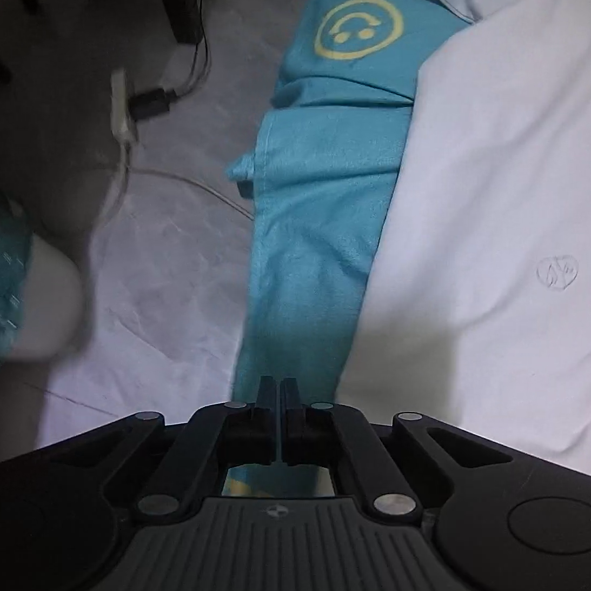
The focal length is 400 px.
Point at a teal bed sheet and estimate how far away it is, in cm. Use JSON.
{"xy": [320, 171], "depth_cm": 22.6}
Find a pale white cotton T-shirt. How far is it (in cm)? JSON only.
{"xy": [533, 307], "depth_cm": 19.7}
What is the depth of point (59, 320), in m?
0.523
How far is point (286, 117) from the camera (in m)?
0.241
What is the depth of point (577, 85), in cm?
21.4
